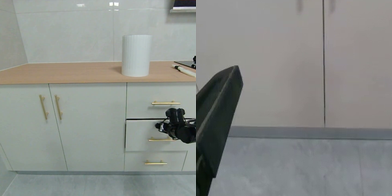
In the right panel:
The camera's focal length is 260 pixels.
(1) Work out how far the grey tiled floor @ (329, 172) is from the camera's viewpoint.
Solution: Approx. 89.8 centimeters.
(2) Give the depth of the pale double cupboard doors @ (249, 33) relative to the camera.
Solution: Approx. 71.0 centimeters.
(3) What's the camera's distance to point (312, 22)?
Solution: Approx. 67.4 centimeters.
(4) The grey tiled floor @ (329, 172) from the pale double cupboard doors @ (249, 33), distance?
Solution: Approx. 52.7 centimeters.
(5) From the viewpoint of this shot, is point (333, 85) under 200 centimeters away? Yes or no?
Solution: Yes.
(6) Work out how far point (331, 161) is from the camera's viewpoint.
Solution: Approx. 92.9 centimeters.
